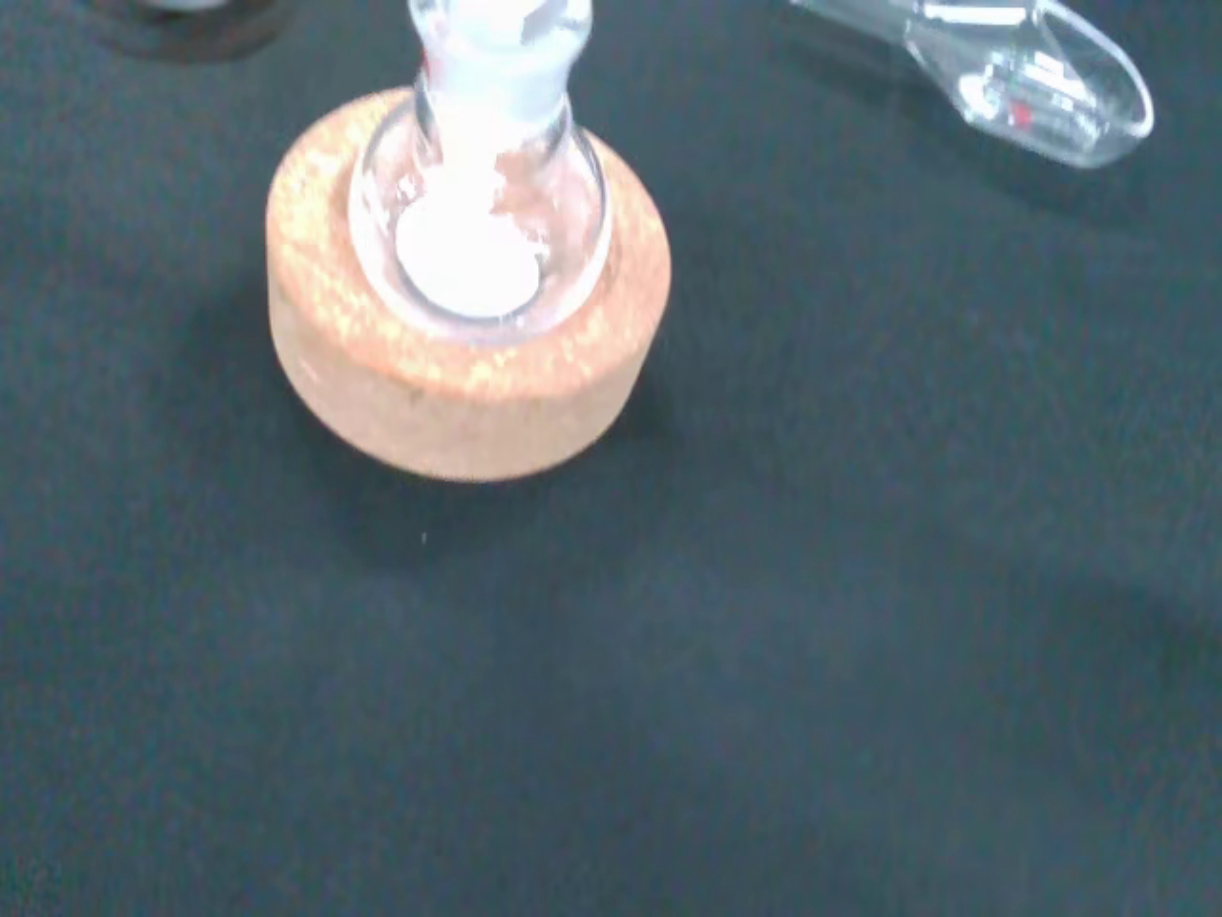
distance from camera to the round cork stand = 210 mm
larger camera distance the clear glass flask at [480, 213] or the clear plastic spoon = the clear plastic spoon
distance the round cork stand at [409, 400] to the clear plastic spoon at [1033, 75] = 215 mm
